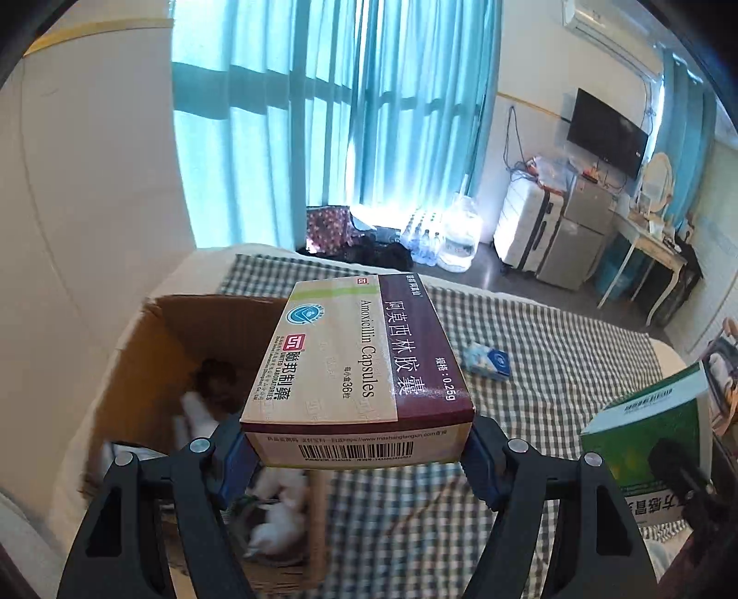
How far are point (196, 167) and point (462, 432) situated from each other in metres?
0.763

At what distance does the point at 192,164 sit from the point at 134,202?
10.77 inches

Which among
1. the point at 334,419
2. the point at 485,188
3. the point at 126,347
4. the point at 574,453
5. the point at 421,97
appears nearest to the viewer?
the point at 334,419

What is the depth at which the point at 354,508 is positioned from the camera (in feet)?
0.851

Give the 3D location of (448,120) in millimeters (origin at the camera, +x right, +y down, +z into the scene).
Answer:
(597, -1265, 1455)

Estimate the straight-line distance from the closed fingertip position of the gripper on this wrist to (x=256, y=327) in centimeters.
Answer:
17.9

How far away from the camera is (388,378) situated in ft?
0.308

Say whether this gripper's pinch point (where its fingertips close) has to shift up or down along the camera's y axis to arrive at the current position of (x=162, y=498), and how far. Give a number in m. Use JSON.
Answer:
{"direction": "down", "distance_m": 0.020}

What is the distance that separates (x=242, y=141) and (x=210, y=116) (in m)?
0.162

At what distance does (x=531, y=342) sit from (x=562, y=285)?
1.584 m

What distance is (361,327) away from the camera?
12.0 centimetres

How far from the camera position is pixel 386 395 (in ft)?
0.287

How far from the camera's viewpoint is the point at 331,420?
0.264 ft

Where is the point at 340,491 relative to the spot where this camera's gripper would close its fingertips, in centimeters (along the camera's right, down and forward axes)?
(-1.8, 16.5, 14.2)

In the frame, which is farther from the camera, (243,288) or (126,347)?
(243,288)

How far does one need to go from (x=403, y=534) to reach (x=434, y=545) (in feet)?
0.131

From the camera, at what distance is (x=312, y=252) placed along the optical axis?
149.1cm

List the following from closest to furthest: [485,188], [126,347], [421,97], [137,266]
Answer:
[126,347] → [137,266] → [421,97] → [485,188]

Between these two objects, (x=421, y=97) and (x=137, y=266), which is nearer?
(x=137, y=266)

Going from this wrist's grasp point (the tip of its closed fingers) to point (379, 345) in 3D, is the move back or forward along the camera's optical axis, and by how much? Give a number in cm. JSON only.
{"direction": "back", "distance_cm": 2.2}

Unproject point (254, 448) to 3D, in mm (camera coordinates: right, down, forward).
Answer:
(-36, 47, 87)

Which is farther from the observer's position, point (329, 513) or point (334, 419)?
point (329, 513)

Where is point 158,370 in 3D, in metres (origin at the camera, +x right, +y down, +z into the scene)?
(-0.233, 0.067, 0.270)

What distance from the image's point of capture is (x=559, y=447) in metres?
0.302

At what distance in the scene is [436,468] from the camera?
0.295 m

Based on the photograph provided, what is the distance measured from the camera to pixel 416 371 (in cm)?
9.5

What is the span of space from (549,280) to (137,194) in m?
2.063
